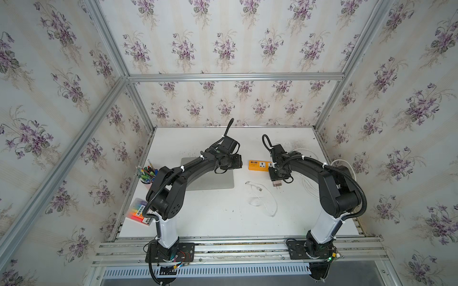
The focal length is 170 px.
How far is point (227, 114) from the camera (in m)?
1.19
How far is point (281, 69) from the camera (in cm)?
98.2
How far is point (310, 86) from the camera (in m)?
1.04
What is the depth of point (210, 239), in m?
0.80
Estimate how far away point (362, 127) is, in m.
0.88
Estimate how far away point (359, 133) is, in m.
0.90
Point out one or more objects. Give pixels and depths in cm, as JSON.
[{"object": "silver closed laptop", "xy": [225, 180], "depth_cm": 95.7}, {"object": "aluminium front rail", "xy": [209, 251], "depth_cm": 75.4}, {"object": "pink pen cup", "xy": [147, 175], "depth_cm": 86.8}]
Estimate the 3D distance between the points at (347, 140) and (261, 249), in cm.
74.8
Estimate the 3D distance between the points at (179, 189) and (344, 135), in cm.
97.6
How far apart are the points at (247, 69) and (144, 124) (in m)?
0.75
